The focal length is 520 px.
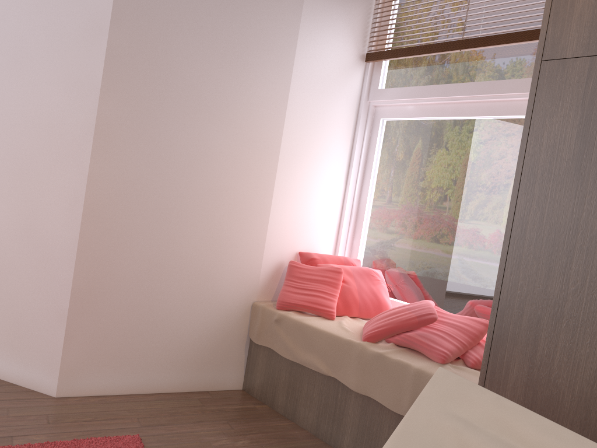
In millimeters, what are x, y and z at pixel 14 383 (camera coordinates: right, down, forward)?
(-1439, 809, 2624)

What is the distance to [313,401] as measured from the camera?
262 centimetres

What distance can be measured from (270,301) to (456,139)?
56.8 inches

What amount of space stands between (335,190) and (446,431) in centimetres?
222

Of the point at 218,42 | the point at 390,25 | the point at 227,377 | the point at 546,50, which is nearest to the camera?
the point at 546,50

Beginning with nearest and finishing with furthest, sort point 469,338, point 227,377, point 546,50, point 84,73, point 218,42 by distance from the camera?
point 546,50 → point 469,338 → point 84,73 → point 218,42 → point 227,377

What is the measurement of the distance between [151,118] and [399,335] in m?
1.63

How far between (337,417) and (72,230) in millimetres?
1575

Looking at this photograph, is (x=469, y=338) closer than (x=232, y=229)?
Yes

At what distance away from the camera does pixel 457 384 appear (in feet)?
4.27

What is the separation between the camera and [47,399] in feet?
8.24

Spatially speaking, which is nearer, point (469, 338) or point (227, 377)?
point (469, 338)

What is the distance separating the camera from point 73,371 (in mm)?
2572

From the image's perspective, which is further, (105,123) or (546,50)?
(105,123)

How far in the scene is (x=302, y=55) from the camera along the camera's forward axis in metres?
3.01

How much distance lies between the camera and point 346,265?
316 cm

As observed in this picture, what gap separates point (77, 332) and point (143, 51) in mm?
1431

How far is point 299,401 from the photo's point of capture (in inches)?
106

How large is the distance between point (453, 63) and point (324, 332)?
1.69 metres

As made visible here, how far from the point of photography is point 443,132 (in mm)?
3037

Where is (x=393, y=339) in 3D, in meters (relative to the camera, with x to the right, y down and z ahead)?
(0.46, 0.55, 2.47)

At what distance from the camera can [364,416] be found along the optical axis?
2370 mm

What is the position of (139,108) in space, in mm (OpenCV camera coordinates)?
(-795, -576, 2588)
